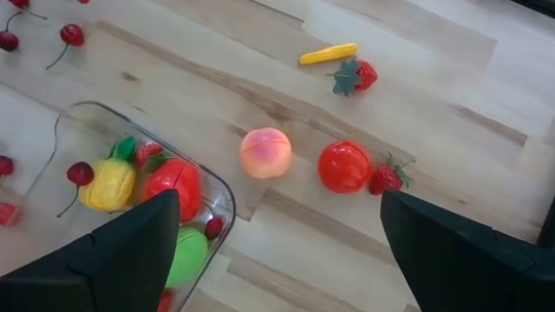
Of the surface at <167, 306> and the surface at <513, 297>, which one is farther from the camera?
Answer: Probably the surface at <167, 306>.
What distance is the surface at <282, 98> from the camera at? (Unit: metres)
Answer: The surface at <282, 98> sits about 0.378 metres away.
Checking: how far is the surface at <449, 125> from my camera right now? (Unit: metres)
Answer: Maybe 0.380 metres.
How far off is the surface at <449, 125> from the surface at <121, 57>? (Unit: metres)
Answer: roughly 0.379 metres
